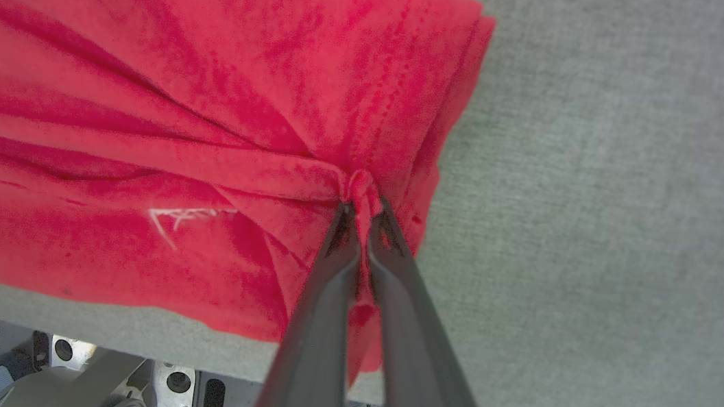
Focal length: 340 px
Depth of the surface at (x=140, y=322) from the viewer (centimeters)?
Roughly 13.5 cm
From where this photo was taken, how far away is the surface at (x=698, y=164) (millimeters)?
Roughly 101 mm
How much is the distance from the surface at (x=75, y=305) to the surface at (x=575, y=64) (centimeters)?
Roughly 20.1 cm
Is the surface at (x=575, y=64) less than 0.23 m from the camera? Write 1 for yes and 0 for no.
1
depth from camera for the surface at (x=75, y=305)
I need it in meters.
Roughly 0.135 m
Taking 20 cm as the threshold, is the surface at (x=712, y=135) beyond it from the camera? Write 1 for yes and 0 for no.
0
